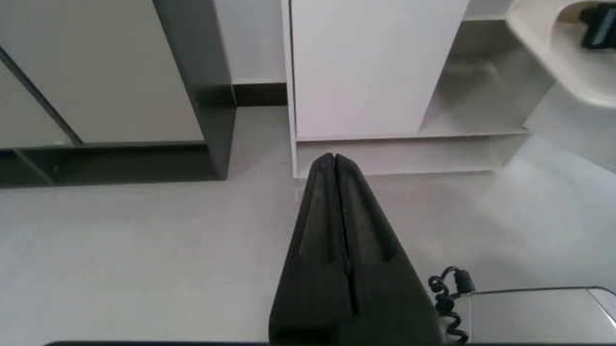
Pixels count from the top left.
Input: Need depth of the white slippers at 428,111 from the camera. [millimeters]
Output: No white slippers in view, so I can't say.
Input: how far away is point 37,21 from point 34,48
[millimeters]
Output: 51 mm
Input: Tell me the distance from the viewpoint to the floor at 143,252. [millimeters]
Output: 656 mm
